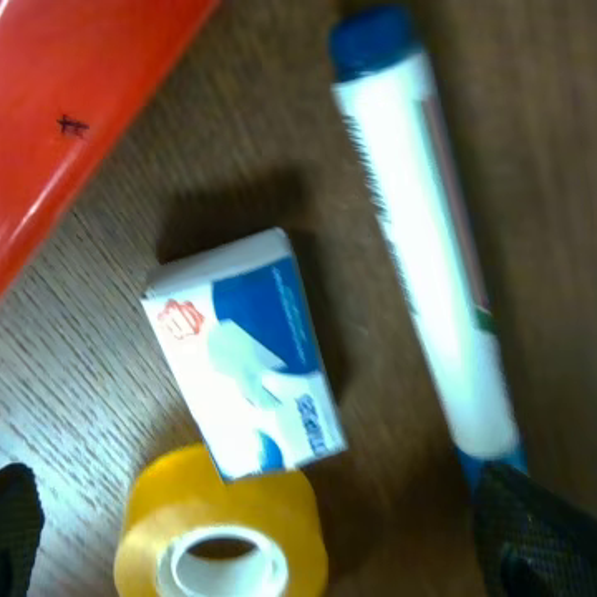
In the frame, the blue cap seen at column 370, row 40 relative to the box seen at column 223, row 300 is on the right.
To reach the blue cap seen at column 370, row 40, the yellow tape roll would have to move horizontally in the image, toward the right.
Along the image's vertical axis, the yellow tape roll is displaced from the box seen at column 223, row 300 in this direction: down.
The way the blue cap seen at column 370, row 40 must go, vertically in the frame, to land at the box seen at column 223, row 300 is down.
